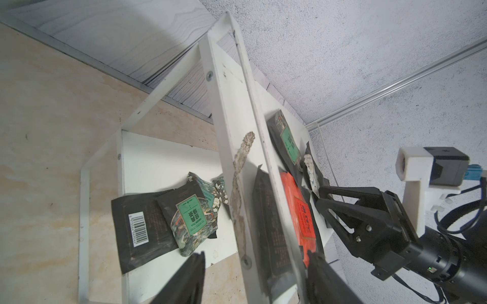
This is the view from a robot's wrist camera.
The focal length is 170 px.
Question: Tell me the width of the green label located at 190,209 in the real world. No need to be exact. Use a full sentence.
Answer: The width across the green label located at 190,209 works out to 0.03 m.

